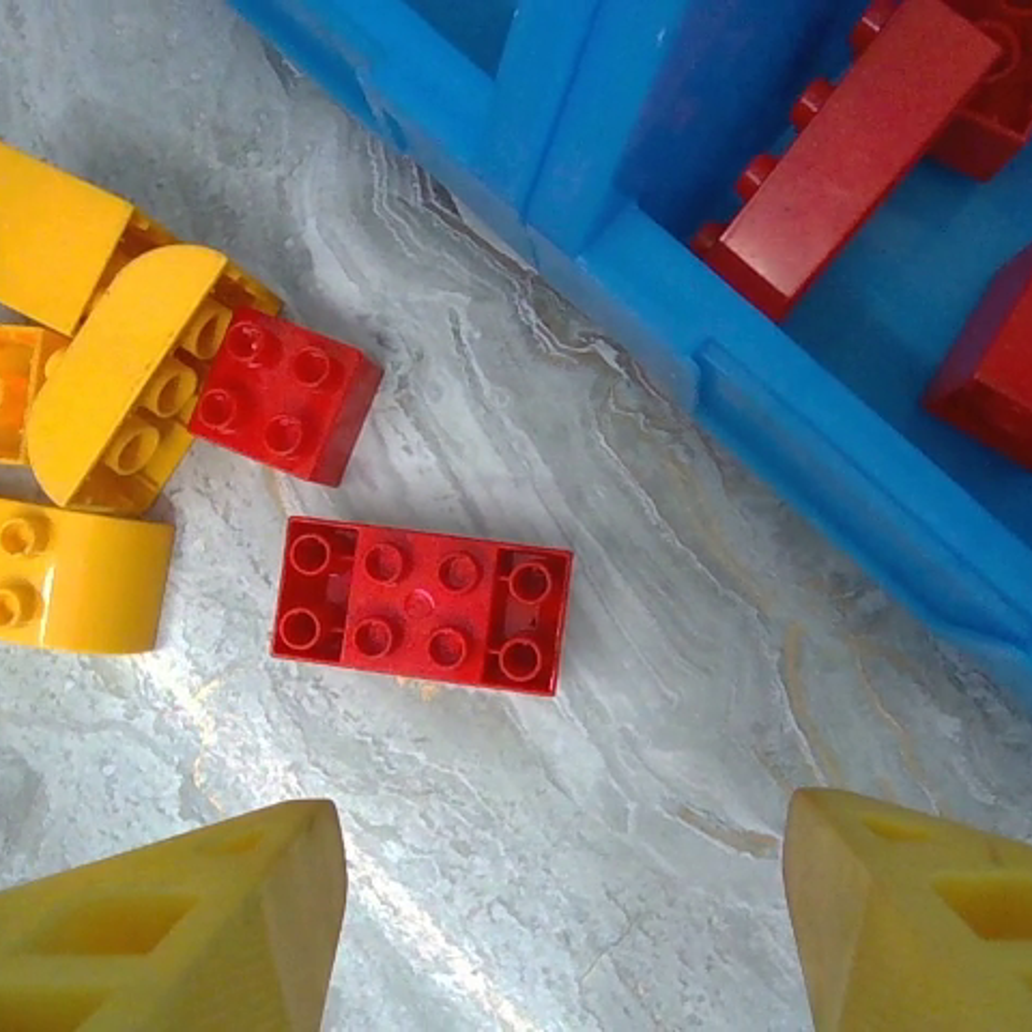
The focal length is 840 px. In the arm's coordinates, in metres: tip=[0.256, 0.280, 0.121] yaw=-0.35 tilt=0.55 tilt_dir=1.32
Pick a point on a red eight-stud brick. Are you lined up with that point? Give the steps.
Red eight-stud brick: at (424, 605)
Going straight down, the gripper lands at: (591, 715)
Offset right in the picture ≈ -0.034 m
Offset up in the picture ≈ 0.027 m
Picture right, in the arm's axes = (cos(yaw), sin(yaw)) = (cos(-0.35), sin(-0.35)) = (0.939, -0.343)
Picture up, in the arm's axes = (-sin(yaw), cos(yaw)) = (0.343, 0.939)
Move = offset right × picture right + offset up × picture up = -0.034 × (0.939, -0.343) + 0.027 × (0.343, 0.939) = (-0.023, 0.037) m
Goal = tip + move = (0.256, 0.280) + (-0.023, 0.037) = (0.233, 0.317) m
Length of the move = √((-0.023)² + 0.037²) = 0.044 m
Lined up (within 0.02 m)? 0.044 ≥ 0.02, so no
